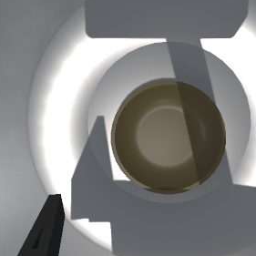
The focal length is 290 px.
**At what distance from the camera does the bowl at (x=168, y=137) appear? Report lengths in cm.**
About 22.5 centimetres

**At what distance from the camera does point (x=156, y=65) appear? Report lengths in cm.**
About 22.7 centimetres

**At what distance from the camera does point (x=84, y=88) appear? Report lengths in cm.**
About 23.0 centimetres

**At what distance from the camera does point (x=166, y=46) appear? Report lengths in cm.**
About 22.5 centimetres

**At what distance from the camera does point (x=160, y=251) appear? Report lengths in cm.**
About 22.6 centimetres

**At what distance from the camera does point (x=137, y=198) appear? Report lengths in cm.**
About 23.4 centimetres

